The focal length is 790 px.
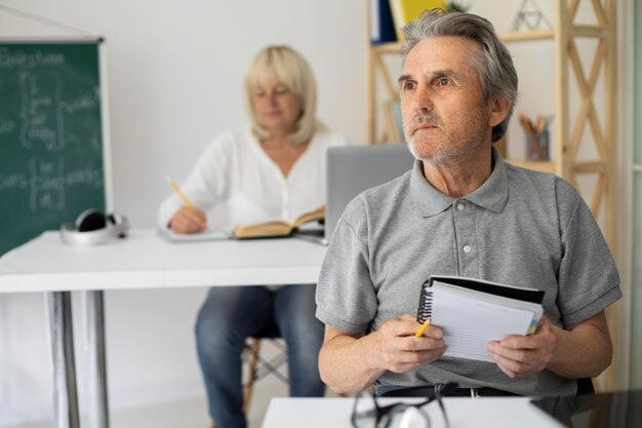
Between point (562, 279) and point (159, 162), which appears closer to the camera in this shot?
point (562, 279)

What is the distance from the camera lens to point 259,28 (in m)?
3.26

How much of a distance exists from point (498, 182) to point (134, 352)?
7.61 feet

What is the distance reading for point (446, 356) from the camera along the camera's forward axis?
50.9 inches

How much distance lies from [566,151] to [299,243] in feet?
3.12

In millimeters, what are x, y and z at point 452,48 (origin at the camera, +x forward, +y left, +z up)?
(1300, -218, 273)

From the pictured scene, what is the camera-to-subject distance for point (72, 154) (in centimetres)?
303

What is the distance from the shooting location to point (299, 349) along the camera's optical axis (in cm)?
221

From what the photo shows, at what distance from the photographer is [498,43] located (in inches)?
51.7

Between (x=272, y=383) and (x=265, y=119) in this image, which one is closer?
(x=265, y=119)

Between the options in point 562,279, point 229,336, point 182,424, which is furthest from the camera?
point 182,424

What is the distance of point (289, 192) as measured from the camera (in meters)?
2.64

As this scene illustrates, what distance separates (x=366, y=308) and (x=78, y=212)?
2.00 metres

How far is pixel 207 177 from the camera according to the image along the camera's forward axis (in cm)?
261

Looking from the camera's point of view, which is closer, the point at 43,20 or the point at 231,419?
the point at 231,419

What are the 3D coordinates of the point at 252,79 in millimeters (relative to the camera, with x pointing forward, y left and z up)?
(2646, 230, 452)

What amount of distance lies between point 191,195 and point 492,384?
59.4 inches

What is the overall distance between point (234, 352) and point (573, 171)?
1209 mm

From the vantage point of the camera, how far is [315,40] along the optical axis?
10.8ft

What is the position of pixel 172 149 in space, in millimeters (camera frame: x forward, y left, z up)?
(3244, 612, 267)

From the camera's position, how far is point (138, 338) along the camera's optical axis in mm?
3283

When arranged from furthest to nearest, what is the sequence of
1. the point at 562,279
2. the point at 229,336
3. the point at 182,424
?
1. the point at 182,424
2. the point at 229,336
3. the point at 562,279

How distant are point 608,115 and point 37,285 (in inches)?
74.1
